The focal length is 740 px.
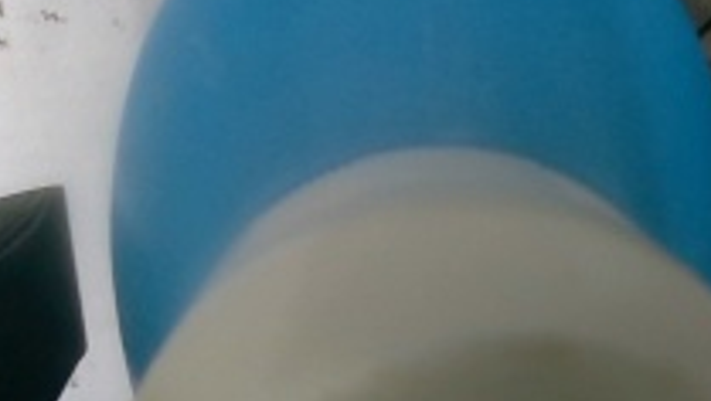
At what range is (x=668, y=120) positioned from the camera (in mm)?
82

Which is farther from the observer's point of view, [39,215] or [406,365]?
[39,215]

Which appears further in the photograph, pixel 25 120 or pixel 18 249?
pixel 25 120

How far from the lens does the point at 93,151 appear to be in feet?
0.904

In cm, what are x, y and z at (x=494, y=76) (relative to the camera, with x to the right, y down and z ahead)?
(1.5, -1.3, 7.9)

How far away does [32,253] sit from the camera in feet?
0.274

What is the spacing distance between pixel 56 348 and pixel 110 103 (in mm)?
196

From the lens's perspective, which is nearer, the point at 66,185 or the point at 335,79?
the point at 335,79

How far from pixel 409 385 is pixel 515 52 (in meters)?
0.038

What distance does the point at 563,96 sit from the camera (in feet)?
0.257

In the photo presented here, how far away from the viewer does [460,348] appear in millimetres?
60

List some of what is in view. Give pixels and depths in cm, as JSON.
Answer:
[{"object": "white cap", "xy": [467, 378], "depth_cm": 6.1}]

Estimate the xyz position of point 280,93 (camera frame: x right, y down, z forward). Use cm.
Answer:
(-0.8, -1.2, 8.0)

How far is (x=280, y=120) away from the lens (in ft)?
0.284

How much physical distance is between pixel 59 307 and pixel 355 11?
0.050m

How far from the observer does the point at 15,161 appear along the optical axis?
10.94 inches

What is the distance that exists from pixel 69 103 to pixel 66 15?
32mm

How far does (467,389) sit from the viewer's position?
0.061 metres
